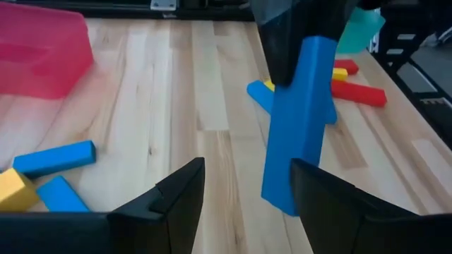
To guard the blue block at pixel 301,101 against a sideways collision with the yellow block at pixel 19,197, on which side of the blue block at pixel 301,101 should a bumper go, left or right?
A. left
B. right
A
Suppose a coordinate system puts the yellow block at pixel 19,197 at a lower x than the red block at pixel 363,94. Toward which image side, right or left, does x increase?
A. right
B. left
A
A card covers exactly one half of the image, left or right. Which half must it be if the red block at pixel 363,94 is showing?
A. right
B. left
B
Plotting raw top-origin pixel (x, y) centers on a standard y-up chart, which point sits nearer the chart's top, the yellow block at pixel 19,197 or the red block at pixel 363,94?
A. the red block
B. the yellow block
B
